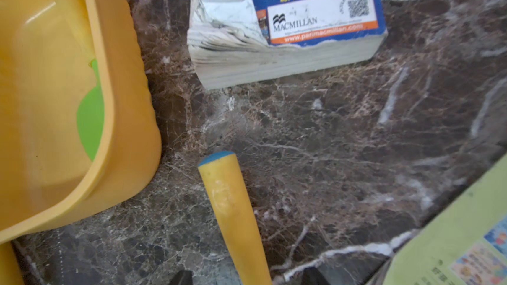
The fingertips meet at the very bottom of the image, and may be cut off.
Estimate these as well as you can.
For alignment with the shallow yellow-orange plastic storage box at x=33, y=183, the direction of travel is left.
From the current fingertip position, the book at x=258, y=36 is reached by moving 0.9 cm right, 10.2 cm up and 8.7 cm forward.
